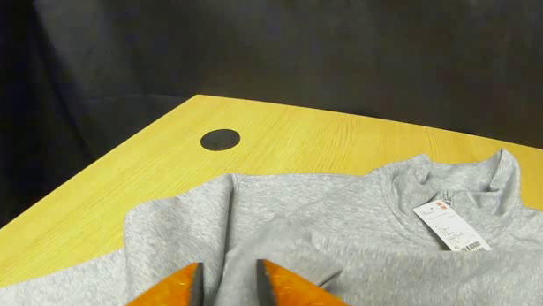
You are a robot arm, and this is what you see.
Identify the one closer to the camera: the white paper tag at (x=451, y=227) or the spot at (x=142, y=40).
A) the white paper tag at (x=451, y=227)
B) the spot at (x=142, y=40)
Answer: A)
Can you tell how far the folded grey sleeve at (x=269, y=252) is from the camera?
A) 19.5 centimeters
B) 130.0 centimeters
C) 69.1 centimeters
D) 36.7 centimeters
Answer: A)
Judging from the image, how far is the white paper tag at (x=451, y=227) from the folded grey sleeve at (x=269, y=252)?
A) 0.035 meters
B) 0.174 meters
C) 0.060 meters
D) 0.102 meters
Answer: B)
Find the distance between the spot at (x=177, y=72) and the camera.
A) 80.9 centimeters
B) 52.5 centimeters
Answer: B)
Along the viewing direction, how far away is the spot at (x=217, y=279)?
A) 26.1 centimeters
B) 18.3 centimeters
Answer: B)
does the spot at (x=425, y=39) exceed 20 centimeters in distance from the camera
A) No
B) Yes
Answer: B)
